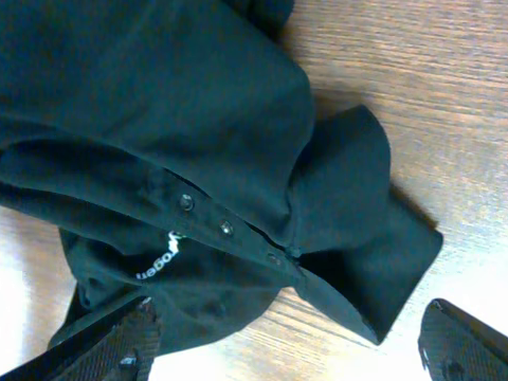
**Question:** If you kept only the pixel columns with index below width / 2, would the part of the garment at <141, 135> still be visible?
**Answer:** Yes.

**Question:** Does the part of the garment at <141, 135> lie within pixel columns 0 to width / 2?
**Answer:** Yes.

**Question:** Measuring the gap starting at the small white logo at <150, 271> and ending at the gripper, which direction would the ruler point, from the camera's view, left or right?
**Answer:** Right.

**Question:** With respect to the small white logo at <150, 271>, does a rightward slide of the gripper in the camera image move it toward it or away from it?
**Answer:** Away from it.

